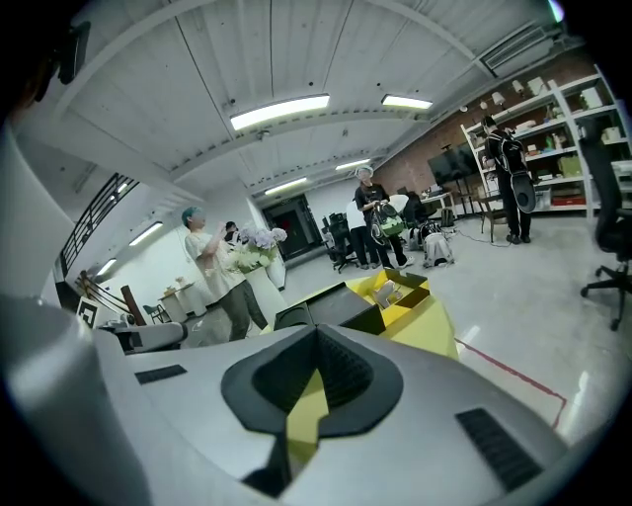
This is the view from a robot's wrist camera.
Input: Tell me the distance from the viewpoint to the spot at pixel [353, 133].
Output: approx. 3.09 meters
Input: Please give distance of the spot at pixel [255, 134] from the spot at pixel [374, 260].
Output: approx. 2.97 meters
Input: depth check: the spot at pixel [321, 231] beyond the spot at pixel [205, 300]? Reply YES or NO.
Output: YES
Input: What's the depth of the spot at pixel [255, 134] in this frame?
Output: approx. 1.98 meters
